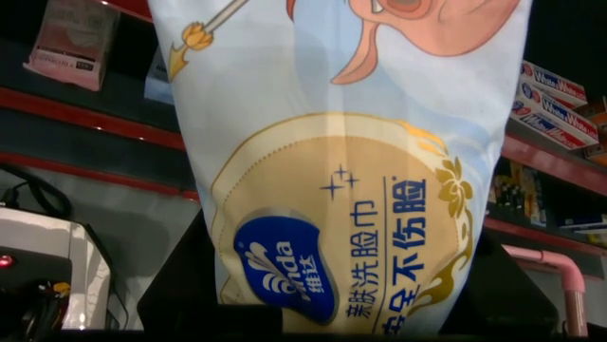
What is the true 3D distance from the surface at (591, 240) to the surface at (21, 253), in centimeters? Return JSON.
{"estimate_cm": 190.4}

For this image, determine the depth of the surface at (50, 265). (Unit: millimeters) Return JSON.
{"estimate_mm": 879}

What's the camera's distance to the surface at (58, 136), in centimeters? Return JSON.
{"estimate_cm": 90.1}

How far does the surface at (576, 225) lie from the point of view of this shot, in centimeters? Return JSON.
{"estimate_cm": 115.0}

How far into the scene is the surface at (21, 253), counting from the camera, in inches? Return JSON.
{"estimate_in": 33.8}

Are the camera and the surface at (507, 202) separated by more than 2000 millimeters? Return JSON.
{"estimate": false}

